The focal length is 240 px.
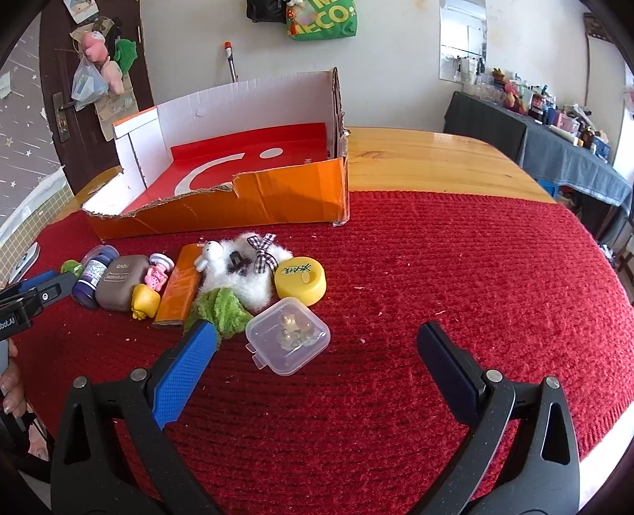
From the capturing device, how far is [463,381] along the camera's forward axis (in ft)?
0.212

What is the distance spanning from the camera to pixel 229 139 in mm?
369

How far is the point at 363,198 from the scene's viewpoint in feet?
0.739

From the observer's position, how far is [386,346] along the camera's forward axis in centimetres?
12.1

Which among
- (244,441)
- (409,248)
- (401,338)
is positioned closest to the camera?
(244,441)

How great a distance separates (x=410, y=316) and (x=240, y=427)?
110mm

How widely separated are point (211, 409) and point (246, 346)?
0.042 metres

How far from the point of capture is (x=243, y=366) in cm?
11.9

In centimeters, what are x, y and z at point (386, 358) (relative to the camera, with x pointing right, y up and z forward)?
(3.8, -5.1, 11.6)

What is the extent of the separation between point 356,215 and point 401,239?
4.8 centimetres

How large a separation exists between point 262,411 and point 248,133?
1.313ft

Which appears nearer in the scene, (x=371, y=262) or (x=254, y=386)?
(x=254, y=386)

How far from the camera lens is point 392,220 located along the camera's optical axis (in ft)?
0.649

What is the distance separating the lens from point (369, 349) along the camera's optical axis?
4.75 inches

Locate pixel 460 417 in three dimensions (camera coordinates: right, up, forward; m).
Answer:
(0.052, -0.055, 0.061)

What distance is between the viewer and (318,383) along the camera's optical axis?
11.0 centimetres

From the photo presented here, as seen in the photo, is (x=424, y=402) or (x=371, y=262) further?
(x=371, y=262)
